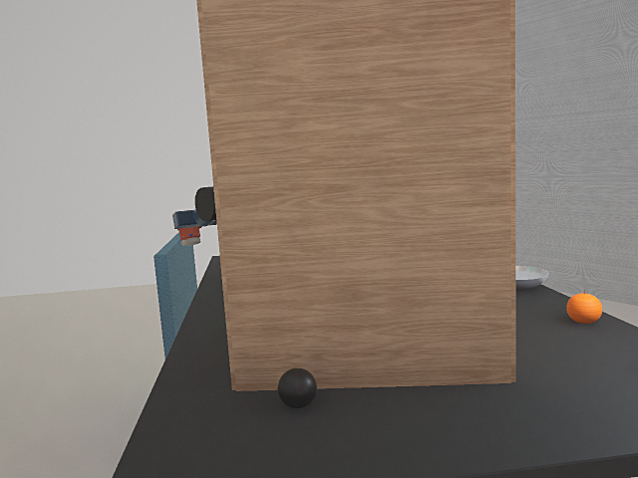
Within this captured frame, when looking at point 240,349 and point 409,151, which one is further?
point 240,349

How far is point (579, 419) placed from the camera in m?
0.686

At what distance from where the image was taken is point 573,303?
1.031 meters

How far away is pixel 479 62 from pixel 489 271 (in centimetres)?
29.7

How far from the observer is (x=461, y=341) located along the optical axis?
796 mm

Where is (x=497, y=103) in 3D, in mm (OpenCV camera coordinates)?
(250, -190, 738)

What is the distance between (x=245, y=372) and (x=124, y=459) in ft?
0.726

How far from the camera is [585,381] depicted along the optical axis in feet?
2.598

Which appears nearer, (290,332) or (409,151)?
(409,151)

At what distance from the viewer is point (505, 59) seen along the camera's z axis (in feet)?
2.388

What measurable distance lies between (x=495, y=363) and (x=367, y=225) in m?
0.287

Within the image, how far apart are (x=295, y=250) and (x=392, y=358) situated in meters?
0.221

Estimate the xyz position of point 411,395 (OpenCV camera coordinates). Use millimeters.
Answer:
(136, 232, 781)

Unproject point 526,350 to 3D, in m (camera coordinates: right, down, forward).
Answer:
(0.364, 0.195, 0.927)

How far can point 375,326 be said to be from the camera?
0.801 meters

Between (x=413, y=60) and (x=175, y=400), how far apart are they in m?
0.613

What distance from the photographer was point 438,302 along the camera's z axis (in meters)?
0.789

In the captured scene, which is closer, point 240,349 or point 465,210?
point 465,210

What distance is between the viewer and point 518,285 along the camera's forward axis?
49.64 inches

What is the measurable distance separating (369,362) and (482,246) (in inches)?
9.64

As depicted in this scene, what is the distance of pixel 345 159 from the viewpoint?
76.3 cm
